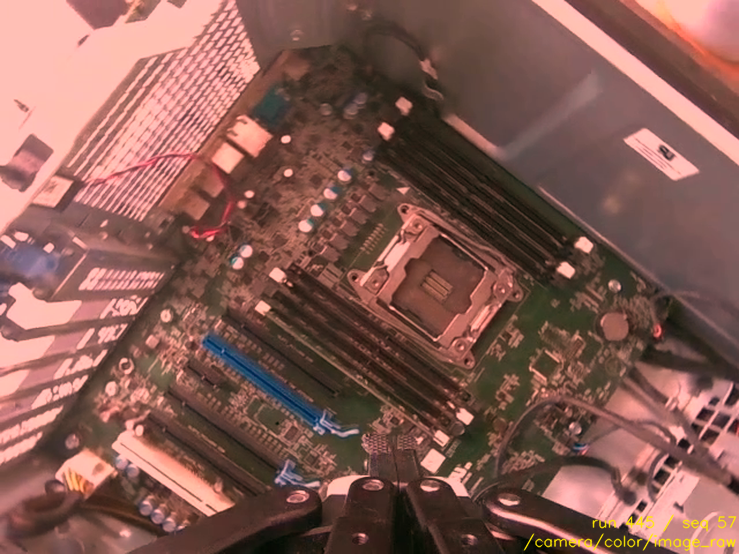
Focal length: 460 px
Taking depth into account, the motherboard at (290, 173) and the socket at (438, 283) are 4.8 inches apart.
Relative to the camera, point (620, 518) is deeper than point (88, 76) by 6.8 inches.
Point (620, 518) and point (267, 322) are 11.3 inches apart.
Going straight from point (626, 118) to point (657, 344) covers 8.1 inches.
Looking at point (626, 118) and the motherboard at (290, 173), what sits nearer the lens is point (626, 118).
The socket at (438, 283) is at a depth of 12.1 inches.
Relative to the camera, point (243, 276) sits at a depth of 11.9 inches.
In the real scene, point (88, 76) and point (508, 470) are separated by 12.4 inches, point to point.
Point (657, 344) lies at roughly 13.1 inches from the camera.
